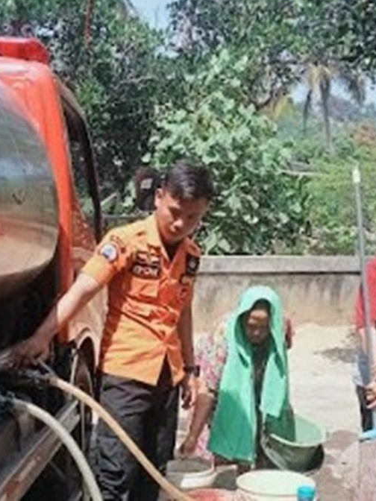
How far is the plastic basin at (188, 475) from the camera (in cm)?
460.5
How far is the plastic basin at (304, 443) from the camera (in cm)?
491.8
